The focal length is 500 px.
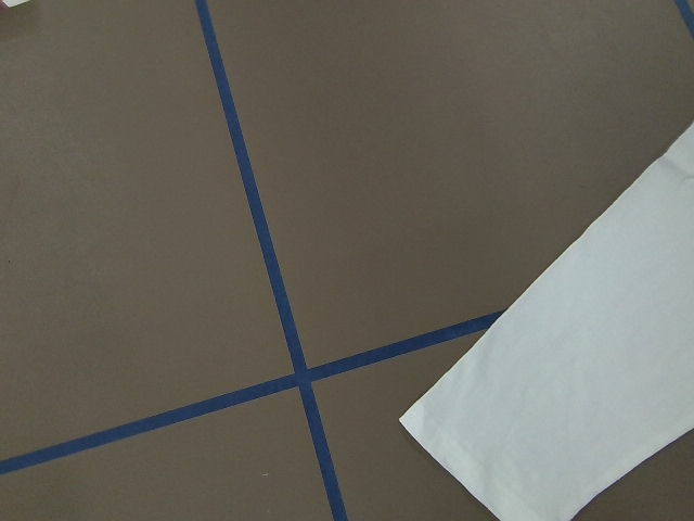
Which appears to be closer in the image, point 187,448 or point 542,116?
point 187,448

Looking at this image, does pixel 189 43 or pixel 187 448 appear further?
pixel 189 43

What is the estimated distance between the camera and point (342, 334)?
38.9 centimetres

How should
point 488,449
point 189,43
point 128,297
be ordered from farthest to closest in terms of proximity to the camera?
1. point 189,43
2. point 128,297
3. point 488,449

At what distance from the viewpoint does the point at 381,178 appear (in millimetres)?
411

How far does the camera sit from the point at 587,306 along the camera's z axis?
385 mm

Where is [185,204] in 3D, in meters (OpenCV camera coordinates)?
(-0.132, -0.048, 0.413)

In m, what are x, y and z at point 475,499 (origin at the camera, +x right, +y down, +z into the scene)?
(0.092, 0.170, 0.363)

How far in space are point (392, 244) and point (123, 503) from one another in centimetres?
27.9

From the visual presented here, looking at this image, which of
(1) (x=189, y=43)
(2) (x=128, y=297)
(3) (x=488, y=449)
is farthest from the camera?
(1) (x=189, y=43)

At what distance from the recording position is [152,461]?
37.6 centimetres

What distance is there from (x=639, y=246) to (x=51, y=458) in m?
0.48

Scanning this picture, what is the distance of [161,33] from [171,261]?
20.7cm

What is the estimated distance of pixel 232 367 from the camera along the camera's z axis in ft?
1.27

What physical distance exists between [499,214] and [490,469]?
7.58 inches

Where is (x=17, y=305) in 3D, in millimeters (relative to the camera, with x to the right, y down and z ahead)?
(-264, 34, 403)

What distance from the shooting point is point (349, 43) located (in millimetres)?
436

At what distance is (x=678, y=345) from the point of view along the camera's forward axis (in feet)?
1.24

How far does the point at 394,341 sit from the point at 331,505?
0.416 feet

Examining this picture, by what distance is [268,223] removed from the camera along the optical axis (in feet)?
1.34

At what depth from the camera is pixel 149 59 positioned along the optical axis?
1.444 feet

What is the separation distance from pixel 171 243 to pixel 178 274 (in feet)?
0.09

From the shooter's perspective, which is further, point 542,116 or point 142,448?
point 542,116
